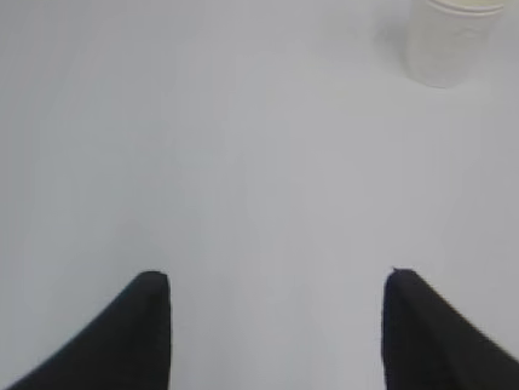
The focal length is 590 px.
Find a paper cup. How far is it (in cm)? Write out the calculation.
Position in the image: (442, 41)
Edge pixels: (409, 20), (492, 27)
Size in pixels = √((492 - 409)² + (27 - 20)²) = 83 px
Physical size ≈ 6.0 cm
Depth = focal length × physical size / size in pixels = 590 × 6.0 / 83 = 42.7 cm
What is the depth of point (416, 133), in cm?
45.8
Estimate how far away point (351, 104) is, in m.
0.477
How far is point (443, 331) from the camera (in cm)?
9.4
